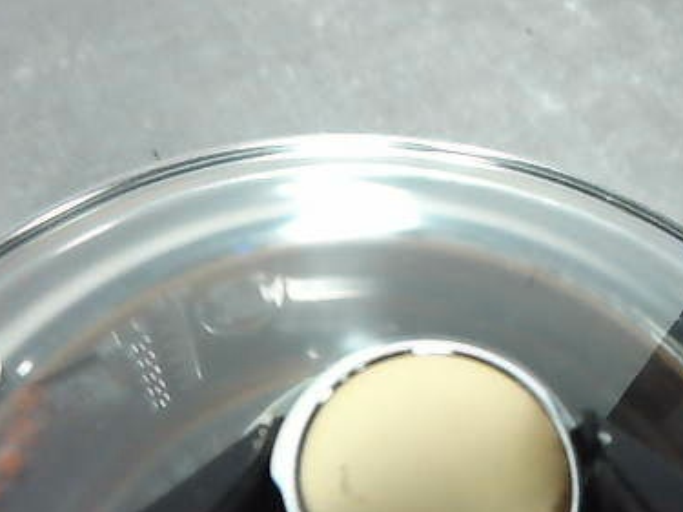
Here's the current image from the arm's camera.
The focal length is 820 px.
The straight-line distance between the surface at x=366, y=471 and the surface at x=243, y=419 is 79 millimeters.
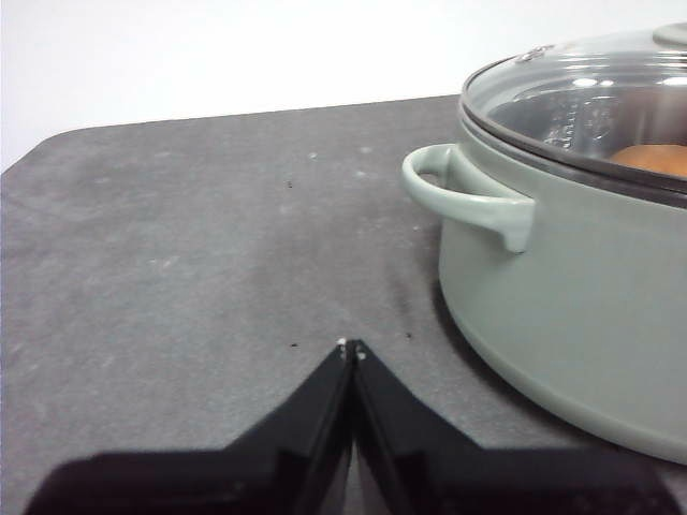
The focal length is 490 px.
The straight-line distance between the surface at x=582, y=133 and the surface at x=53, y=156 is 622 millimeters.
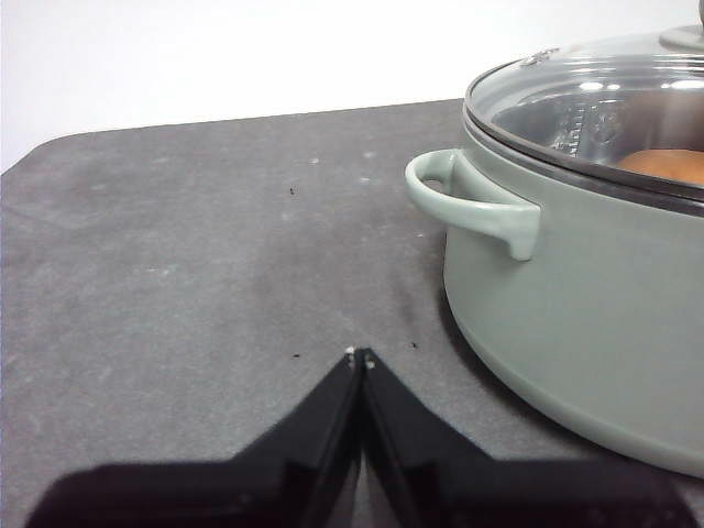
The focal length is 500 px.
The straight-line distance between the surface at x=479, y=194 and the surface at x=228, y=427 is 175 millimeters.
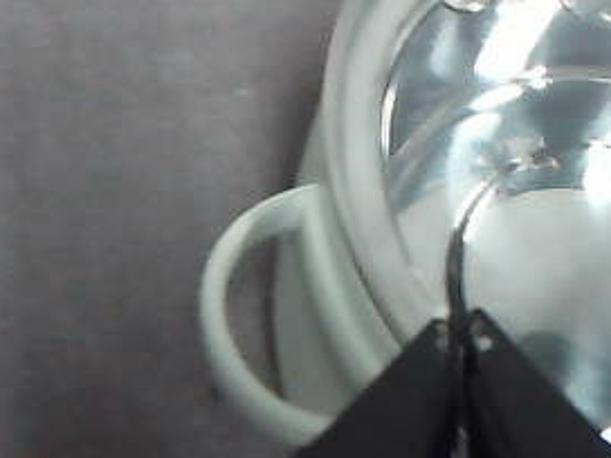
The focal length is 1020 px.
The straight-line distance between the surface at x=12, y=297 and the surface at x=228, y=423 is 91 millimeters.
